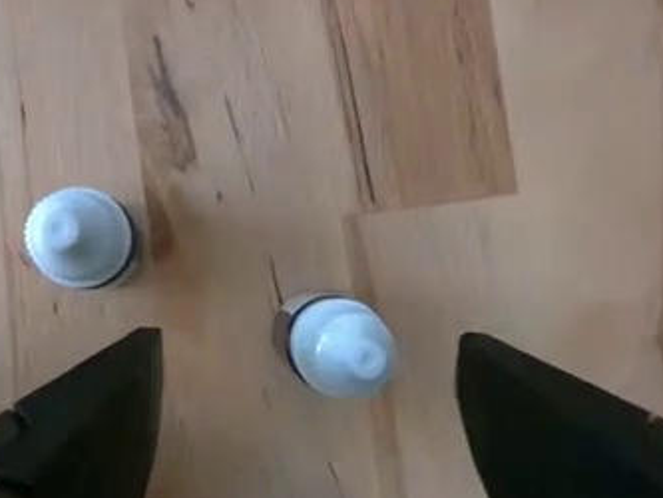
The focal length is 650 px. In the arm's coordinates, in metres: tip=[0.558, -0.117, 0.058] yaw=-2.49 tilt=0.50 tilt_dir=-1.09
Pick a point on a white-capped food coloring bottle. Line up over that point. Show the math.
White-capped food coloring bottle: at (333, 345)
Going straight down, the gripper lands at: (323, 365)
Offset right in the image ≈ 0.002 m
Offset up in the image ≈ 0.004 m
Image right, in the arm's axes = (cos(yaw), sin(yaw)) = (cos(-2.49), sin(-2.49)) = (-0.795, -0.606)
Image up, in the arm's axes = (-sin(yaw), cos(yaw)) = (0.606, -0.795)
Move = offset right * image right + offset up * image up = 0.002 * (-0.795, -0.606) + 0.004 * (0.606, -0.795) = (0.001, -0.004) m
Goal = tip + move = (0.558, -0.117) + (0.001, -0.004) = (0.559, -0.121) m
Distance to move = sqrt(0.001^2 + (-0.004)^2) = 0.004 m
Lined up before moving (within 0.02 m)? 0.004 < 0.02, so yes
